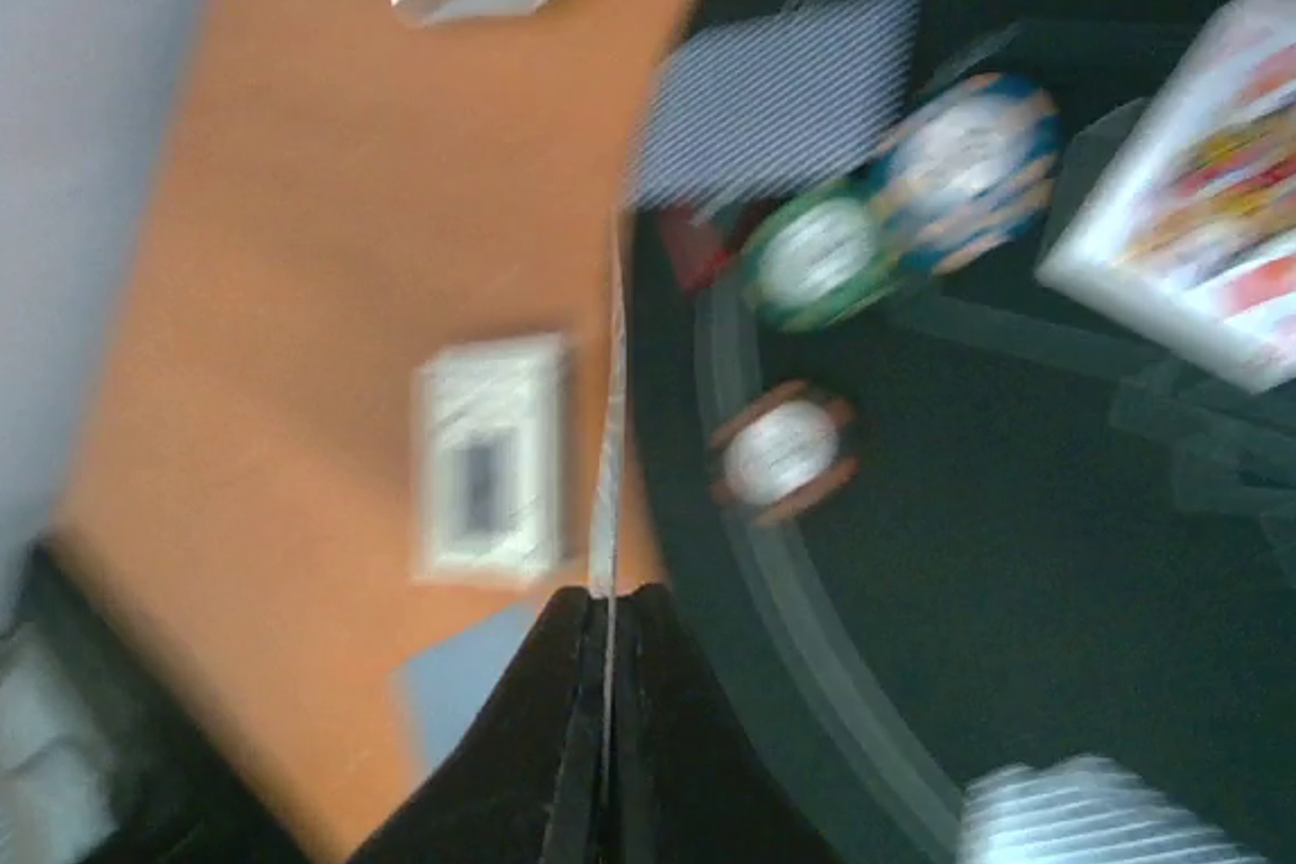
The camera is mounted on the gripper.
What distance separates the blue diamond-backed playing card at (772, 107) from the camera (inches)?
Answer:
approx. 11.7 in
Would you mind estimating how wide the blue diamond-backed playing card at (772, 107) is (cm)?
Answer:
approx. 9.3 cm
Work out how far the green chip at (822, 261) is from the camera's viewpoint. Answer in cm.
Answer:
approx. 26.7 cm
